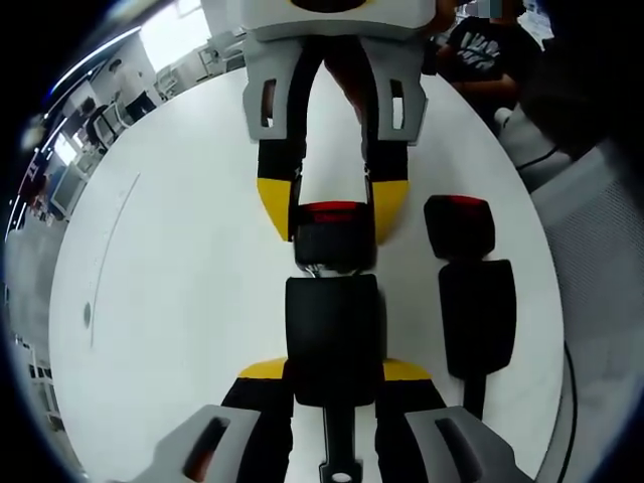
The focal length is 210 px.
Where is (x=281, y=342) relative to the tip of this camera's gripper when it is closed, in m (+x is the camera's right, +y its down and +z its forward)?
(-0.038, 0.000, 0.018)

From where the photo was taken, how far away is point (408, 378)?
0.257 feet

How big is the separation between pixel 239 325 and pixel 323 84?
1.161 feet

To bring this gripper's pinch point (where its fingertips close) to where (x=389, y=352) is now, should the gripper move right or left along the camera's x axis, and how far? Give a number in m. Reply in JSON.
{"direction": "right", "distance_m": 0.035}

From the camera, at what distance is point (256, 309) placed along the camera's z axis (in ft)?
0.468

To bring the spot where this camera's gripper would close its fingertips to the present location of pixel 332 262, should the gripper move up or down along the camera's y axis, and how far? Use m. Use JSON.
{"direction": "up", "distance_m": 0.055}

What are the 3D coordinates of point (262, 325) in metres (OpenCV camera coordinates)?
(-0.049, 0.048, 0.138)

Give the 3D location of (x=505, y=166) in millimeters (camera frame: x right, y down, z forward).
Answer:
(220, -114, 185)

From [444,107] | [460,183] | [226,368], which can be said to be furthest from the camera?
[444,107]

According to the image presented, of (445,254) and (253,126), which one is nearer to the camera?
(253,126)

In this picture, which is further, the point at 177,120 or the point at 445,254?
the point at 177,120

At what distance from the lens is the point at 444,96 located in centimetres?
24.6

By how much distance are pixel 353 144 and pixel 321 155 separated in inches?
1.43

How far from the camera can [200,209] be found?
0.179 meters

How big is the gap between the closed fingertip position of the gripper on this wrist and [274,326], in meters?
0.049

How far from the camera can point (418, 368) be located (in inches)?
3.36

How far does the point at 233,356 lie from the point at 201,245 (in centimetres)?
10.0

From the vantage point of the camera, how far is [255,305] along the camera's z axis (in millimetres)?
144

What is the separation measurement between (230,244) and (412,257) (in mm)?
144

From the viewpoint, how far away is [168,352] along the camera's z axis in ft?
0.427

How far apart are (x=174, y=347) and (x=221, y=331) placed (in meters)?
0.055

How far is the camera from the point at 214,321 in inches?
5.51

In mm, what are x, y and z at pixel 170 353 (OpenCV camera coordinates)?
(-138, 83, 130)

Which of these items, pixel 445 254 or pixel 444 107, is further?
pixel 444 107

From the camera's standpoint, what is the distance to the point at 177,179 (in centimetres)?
20.1

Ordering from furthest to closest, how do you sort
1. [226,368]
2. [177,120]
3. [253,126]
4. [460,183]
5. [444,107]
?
[177,120], [444,107], [460,183], [226,368], [253,126]

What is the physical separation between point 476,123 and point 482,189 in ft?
0.495
